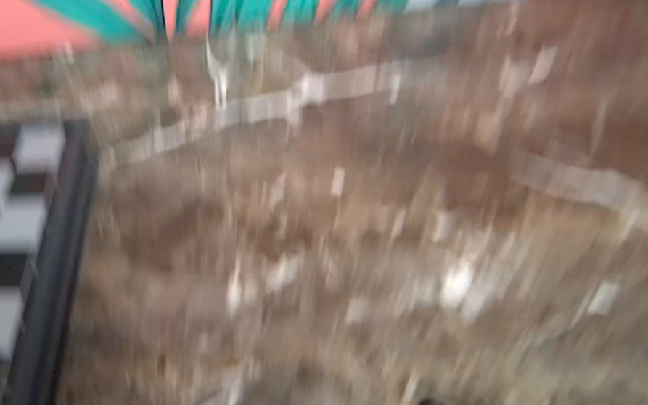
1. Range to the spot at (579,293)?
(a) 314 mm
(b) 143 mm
a
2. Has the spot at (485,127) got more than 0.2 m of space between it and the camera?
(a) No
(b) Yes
b
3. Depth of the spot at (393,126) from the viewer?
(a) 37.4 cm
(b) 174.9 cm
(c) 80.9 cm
a
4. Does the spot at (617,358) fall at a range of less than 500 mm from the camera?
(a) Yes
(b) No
a
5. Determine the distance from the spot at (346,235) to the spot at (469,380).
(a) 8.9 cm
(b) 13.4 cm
a
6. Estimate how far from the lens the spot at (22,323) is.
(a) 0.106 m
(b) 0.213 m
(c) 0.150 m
b
